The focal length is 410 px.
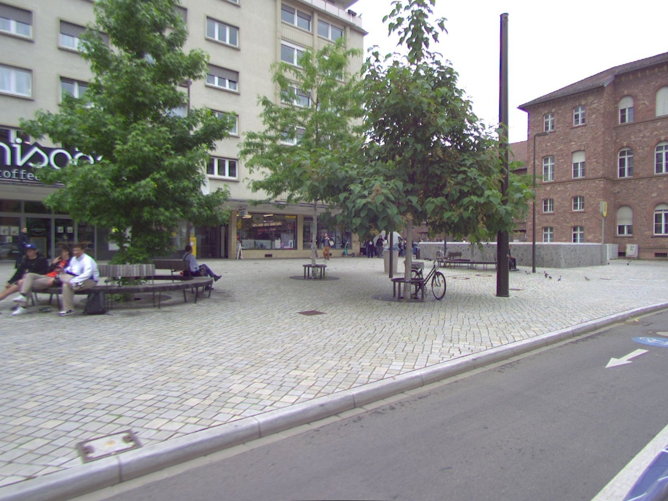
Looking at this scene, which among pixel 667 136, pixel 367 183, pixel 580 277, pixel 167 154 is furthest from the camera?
pixel 667 136

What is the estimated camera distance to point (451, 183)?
30.9ft

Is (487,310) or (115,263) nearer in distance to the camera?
(487,310)

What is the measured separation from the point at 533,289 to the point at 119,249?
12.6 meters

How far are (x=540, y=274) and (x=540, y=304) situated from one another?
11.6m

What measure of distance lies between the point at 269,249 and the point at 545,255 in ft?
59.0

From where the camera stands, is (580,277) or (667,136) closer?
(580,277)

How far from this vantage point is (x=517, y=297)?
11.2 meters

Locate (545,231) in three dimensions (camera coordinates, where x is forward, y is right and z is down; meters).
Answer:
(40.36, 20.82, -1.85)

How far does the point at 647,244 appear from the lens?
35.7 m

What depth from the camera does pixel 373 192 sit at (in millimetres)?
8445

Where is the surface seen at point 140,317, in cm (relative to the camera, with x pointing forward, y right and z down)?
(793, -365, 123)

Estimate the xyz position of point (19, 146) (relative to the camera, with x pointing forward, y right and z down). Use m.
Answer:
(18.28, -13.66, -4.37)

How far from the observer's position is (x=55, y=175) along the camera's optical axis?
9224mm

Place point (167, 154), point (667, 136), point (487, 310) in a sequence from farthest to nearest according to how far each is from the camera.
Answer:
point (667, 136) > point (167, 154) > point (487, 310)

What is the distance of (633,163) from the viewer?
41.4 meters

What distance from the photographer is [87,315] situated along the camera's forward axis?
8067 mm

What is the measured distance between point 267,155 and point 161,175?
6.42 meters

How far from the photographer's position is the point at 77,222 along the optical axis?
10.0 m

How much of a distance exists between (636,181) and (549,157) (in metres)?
8.42

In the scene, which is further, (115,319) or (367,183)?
(367,183)

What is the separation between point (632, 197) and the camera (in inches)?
1439

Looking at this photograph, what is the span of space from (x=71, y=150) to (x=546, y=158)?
4195 centimetres
